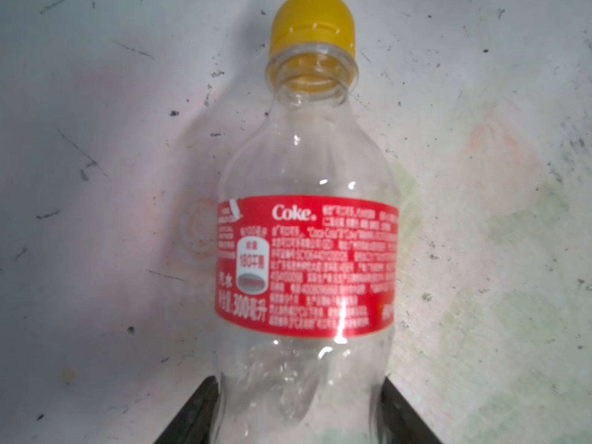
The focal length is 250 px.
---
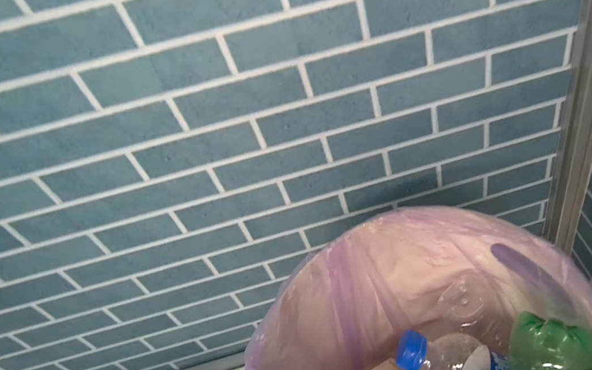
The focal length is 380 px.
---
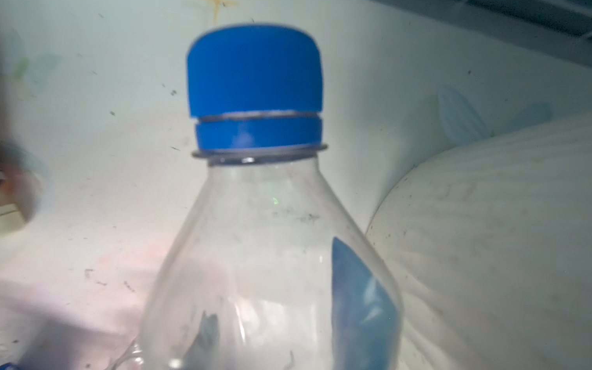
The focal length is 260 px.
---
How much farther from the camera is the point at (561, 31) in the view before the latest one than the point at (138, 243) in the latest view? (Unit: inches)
6.2
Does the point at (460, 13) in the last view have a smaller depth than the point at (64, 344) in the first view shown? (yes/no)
no
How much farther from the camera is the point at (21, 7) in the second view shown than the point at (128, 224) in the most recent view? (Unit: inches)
6.2
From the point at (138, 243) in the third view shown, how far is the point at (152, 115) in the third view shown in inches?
3.6
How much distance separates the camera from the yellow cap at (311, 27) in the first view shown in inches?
3.4
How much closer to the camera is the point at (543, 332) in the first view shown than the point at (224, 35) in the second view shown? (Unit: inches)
8.9
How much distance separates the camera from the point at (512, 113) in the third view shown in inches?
9.6
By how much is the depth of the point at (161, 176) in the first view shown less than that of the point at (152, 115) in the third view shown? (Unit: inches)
2.9
